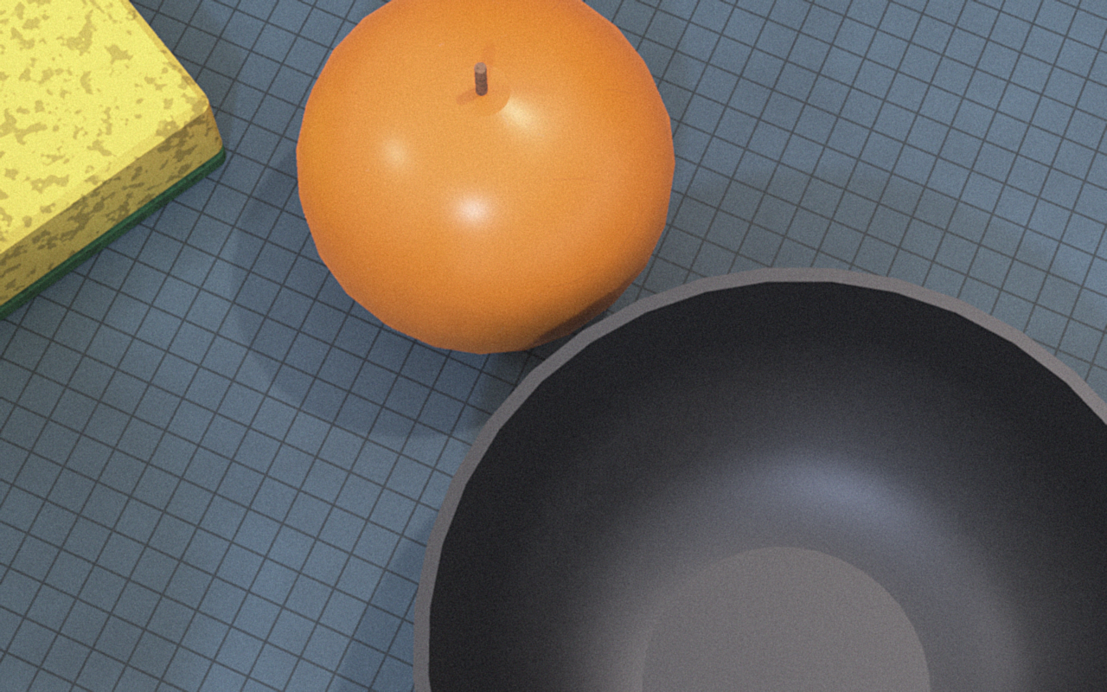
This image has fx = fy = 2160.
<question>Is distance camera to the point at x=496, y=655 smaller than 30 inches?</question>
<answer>Yes.</answer>
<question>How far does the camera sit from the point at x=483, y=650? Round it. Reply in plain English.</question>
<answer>The point at x=483, y=650 sits about 18 inches away.</answer>
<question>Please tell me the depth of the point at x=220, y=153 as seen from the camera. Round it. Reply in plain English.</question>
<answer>Roughly 20 inches from the viewpoint.</answer>
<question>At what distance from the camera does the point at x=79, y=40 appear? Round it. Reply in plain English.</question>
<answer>19 inches, roughly.</answer>
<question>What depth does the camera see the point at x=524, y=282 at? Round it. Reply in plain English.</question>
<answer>Around 17 inches.</answer>
